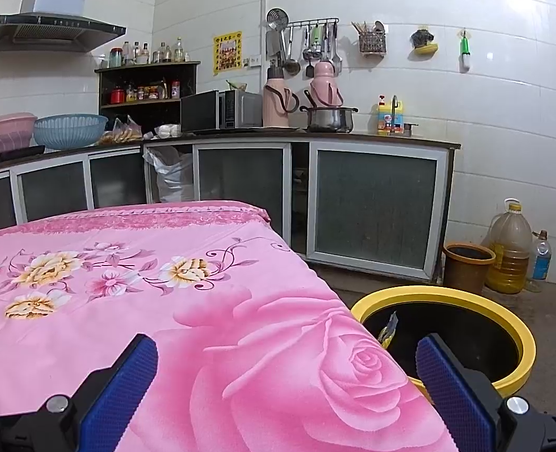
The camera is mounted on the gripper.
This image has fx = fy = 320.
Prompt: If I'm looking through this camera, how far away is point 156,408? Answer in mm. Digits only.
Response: 193

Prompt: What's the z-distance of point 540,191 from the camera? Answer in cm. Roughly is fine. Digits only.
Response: 142

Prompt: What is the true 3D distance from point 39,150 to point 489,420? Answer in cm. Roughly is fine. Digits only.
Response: 190

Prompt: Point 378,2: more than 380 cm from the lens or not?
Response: no

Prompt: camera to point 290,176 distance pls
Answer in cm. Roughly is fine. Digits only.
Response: 154

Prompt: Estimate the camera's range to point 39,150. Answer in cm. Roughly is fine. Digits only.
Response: 133

